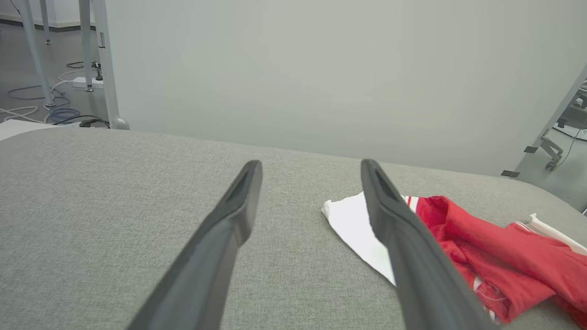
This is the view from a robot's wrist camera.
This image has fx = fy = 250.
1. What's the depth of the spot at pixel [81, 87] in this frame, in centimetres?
About 138.1 cm
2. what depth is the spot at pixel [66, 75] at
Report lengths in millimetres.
About 1510 mm
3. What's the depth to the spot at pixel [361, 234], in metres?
About 0.294 m
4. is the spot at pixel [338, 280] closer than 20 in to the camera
Yes
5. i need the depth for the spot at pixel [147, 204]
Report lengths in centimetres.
About 28.1 cm
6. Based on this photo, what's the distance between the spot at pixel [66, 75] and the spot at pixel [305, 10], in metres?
About 1.744 m
